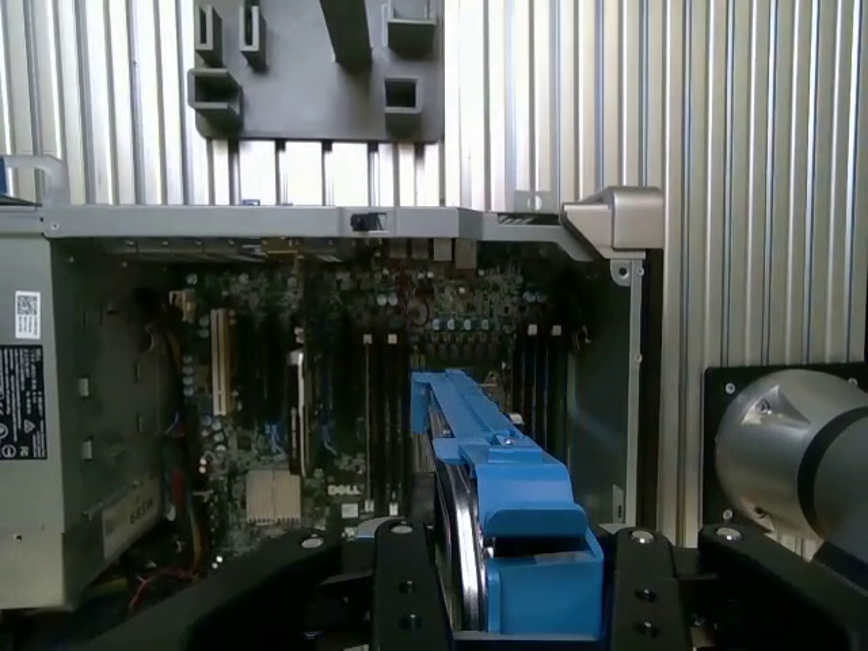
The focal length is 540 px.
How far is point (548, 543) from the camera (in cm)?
11.5
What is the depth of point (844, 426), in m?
0.396
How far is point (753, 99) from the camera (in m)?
0.480
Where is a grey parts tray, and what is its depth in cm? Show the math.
Location: (288, 68)
Endpoints: (189, 71), (442, 71)
Apparent size = 442 − 189 = 253 px
Actual size ≈ 20.2 cm
Depth = focal length × actual size ÷ apparent size = 540 × 20.2 ÷ 253 = 43.1 cm
